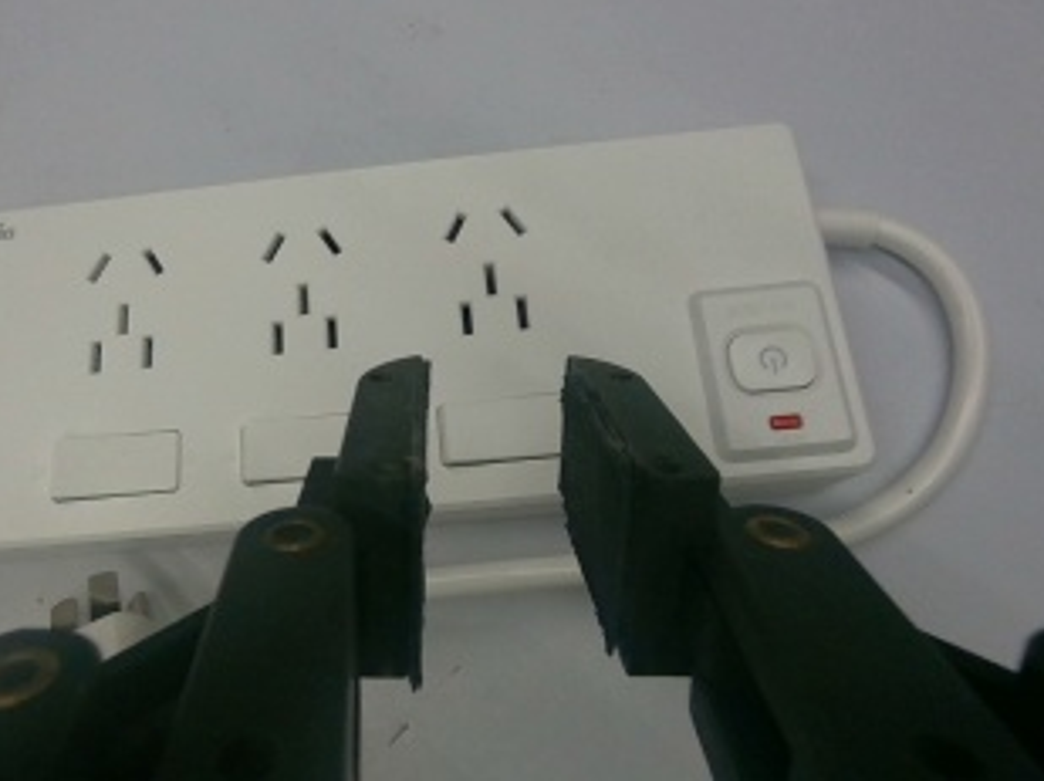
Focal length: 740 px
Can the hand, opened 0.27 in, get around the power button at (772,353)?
no
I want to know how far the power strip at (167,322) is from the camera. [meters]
0.175 m
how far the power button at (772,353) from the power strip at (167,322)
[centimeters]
13.8 cm
